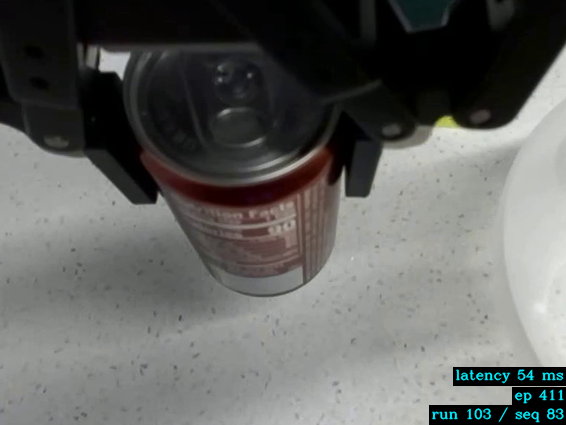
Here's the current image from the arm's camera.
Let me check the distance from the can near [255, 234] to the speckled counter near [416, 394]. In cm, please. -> 16.0 cm
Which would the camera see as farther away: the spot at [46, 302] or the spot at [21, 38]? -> the spot at [46, 302]
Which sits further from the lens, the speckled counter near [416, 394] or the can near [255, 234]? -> the speckled counter
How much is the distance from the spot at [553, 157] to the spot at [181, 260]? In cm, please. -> 21.0 cm
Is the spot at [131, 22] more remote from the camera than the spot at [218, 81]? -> nope
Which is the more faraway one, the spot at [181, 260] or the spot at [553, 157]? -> the spot at [181, 260]
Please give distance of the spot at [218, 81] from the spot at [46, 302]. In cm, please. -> 22.0 cm
